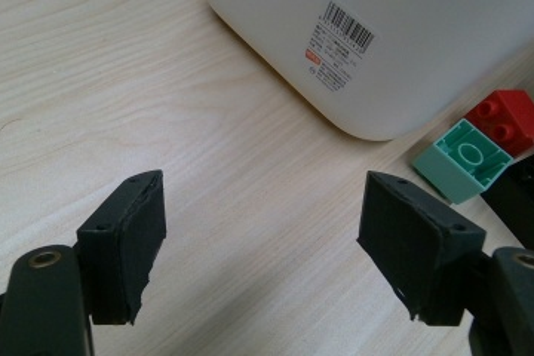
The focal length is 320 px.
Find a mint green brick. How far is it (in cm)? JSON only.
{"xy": [463, 162], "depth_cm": 16.0}
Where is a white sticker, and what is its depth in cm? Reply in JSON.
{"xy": [343, 40], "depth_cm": 13.7}
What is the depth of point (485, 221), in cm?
17.0
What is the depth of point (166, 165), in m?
0.158
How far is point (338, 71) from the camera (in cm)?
14.8
